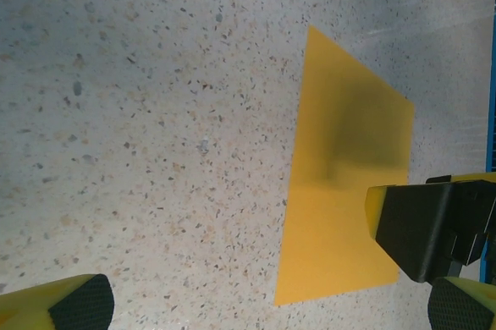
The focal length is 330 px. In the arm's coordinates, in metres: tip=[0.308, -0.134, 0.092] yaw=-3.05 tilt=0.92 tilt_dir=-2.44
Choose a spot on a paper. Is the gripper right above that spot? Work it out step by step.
Paper: at (333, 206)
Where the gripper would land: (139, 245)
Offset right in the picture ~ 0.157 m
Offset up in the picture ~ 0.006 m
Picture right, in the arm's axes = (cos(yaw), sin(yaw)) = (cos(-3.05), sin(-3.05)) = (-0.996, -0.091)
Picture up, in the arm's axes = (-sin(yaw), cos(yaw)) = (0.091, -0.996)
Move = offset right * picture right + offset up * picture up = 0.157 * (-0.996, -0.091) + 0.006 * (0.091, -0.996) = (-0.156, -0.020) m
New position = tip + move = (0.308, -0.134) + (-0.156, -0.020) = (0.152, -0.154) m
Distance to move = sqrt((-0.156)**2 + (-0.020)**2) = 0.157 m
Lined up (within 0.02 m)? 0.157 >= 0.02, so no
